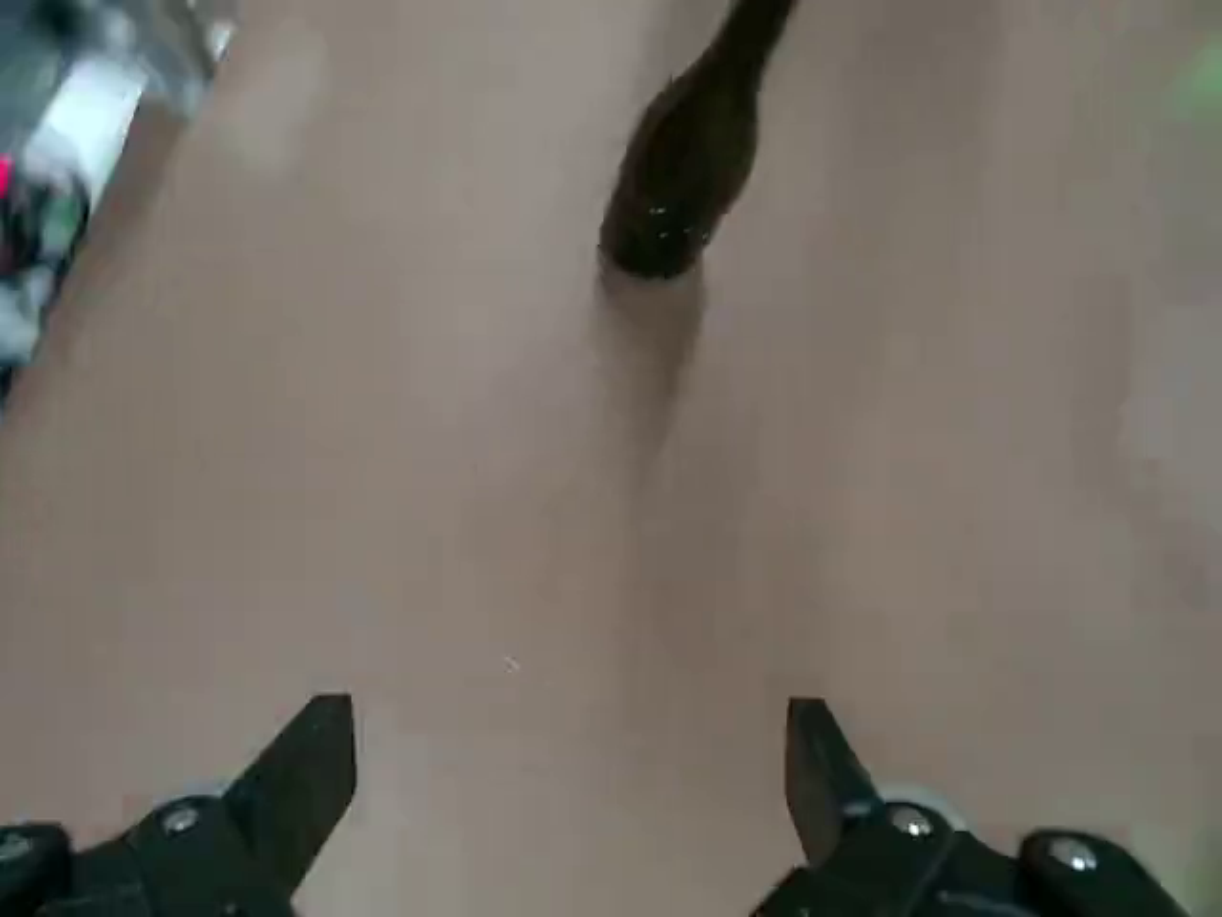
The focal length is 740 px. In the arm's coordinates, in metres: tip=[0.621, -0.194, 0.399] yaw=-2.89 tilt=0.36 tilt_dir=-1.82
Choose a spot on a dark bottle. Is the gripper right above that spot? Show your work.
Dark bottle: pixel (690, 157)
Going straight down, the gripper lands at: (516, 637)
Offset right in the image ≈ 0.097 m
Offset up in the image ≈ 0.302 m
Image right, in the arm's axes = (cos(yaw), sin(yaw)) = (cos(-2.89), sin(-2.89)) = (-0.969, -0.249)
Image up, in the arm's axes = (-sin(yaw), cos(yaw)) = (0.249, -0.969)
Move = offset right × image right + offset up × image up = 0.097 × (-0.969, -0.249) + 0.302 × (0.249, -0.969) = (-0.019, -0.317) m
Goal = tip + move = (0.621, -0.194) + (-0.019, -0.317) = (0.602, -0.511) m
Distance to move = √((-0.019)² + (-0.317)²) = 0.318 m
Lined up (within 0.02 m)? 0.318 ≥ 0.02, so no
